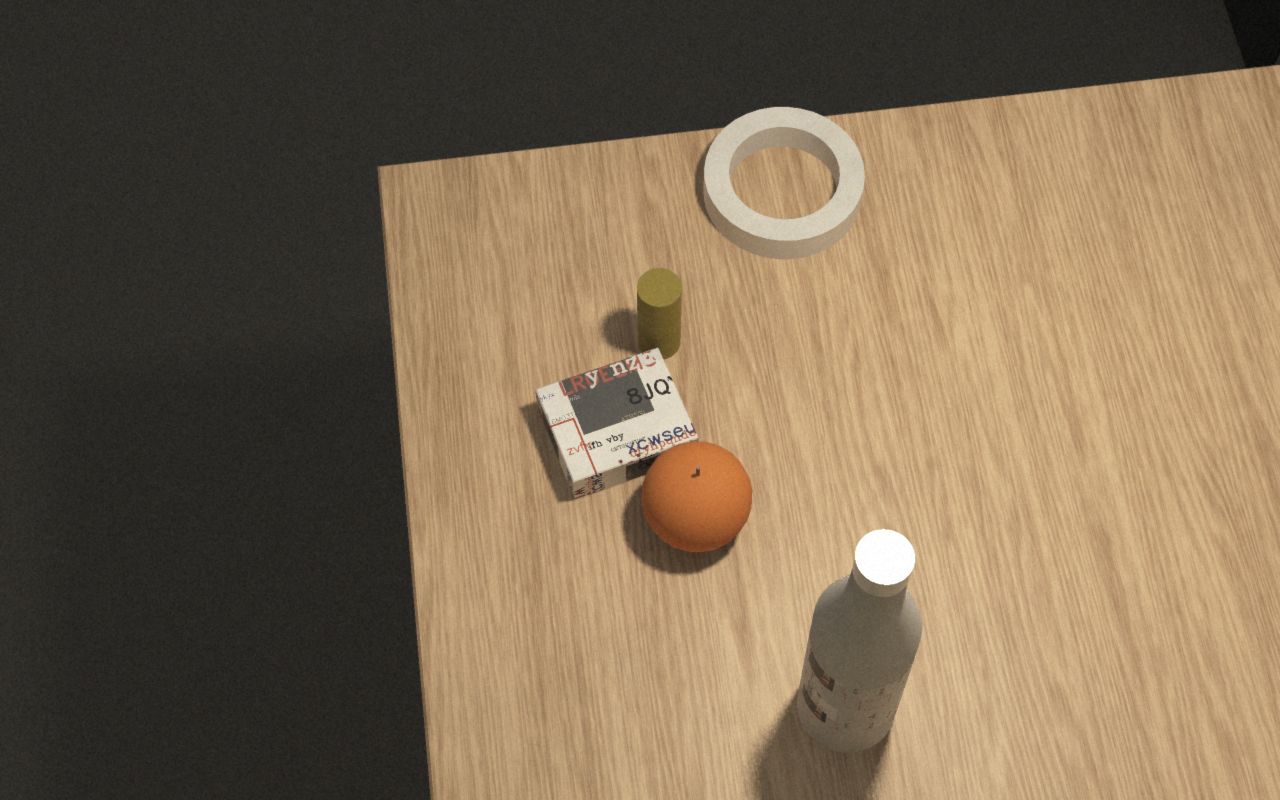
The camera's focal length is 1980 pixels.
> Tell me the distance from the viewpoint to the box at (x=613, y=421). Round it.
Approx. 1.3 m.
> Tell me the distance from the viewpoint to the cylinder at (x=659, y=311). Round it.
Approx. 1.3 m.
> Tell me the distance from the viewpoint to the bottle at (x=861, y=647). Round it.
Approx. 1.1 m.
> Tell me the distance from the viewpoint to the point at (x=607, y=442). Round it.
Approx. 1.3 m.
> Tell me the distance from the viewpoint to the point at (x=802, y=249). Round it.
Approx. 1.3 m.
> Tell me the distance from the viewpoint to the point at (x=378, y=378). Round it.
Approx. 2.3 m.
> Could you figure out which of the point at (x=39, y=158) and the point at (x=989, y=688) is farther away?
The point at (x=39, y=158).
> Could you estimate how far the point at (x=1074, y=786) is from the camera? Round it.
Approx. 1.2 m.
